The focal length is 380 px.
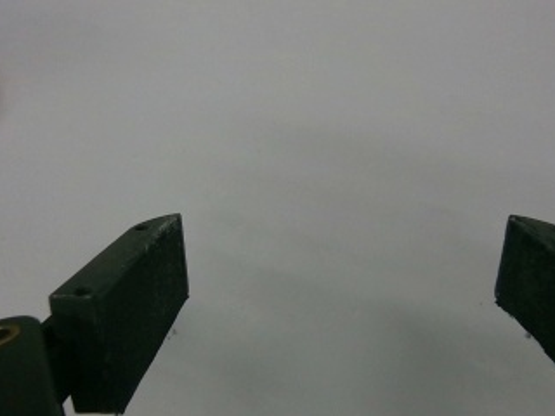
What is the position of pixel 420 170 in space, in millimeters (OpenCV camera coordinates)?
(59, -15, 151)

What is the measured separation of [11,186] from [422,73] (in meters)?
0.186

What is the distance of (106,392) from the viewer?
0.063 metres

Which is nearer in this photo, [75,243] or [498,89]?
[75,243]

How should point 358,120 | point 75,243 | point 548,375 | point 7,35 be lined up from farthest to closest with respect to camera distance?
point 7,35
point 358,120
point 75,243
point 548,375

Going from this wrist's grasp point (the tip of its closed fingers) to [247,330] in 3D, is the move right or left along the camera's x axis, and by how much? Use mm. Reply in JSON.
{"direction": "left", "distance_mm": 27}

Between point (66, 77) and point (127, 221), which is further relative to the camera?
point (66, 77)

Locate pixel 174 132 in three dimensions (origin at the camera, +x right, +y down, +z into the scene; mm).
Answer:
(-43, -32, 163)

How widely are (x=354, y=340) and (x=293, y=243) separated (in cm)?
3.9

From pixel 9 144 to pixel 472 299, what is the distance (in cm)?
18.6

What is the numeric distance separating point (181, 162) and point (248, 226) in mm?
41

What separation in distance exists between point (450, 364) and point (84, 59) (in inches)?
8.08

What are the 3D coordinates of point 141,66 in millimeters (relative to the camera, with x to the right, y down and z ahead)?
(-65, -68, 188)

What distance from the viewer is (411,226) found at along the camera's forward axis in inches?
5.37

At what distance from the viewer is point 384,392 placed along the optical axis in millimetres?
107

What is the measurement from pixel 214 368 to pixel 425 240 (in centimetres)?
8.3

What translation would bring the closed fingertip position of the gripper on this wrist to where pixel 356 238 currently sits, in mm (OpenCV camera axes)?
(11, 5, 23)

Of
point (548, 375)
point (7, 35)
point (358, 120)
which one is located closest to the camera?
point (548, 375)

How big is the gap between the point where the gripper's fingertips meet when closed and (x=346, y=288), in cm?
2.5

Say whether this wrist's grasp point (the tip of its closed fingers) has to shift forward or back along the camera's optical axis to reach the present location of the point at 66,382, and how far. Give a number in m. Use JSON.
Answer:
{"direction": "back", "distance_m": 0.051}

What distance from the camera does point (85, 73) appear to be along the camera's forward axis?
0.185 meters

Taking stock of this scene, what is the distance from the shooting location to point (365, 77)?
0.601ft

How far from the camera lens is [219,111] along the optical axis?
0.170m

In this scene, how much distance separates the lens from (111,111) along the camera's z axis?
171 millimetres

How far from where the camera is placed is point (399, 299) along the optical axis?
122 millimetres

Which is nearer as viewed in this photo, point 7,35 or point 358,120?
point 358,120

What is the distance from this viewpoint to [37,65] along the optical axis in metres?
0.189
